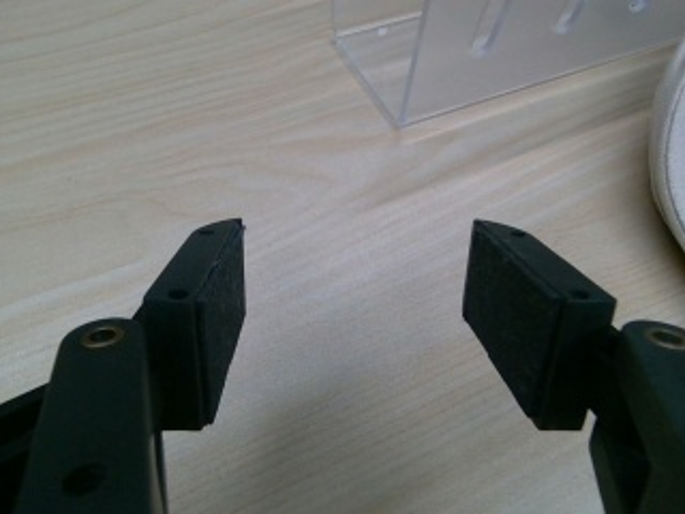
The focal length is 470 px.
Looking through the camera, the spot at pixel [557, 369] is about 0.082 m away.
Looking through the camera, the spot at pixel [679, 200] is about 0.163 m away.
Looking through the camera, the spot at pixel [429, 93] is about 0.179 m away.
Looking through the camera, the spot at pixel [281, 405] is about 0.133 m away.
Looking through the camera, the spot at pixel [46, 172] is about 0.170 m away.
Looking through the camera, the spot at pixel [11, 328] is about 0.139 m away.
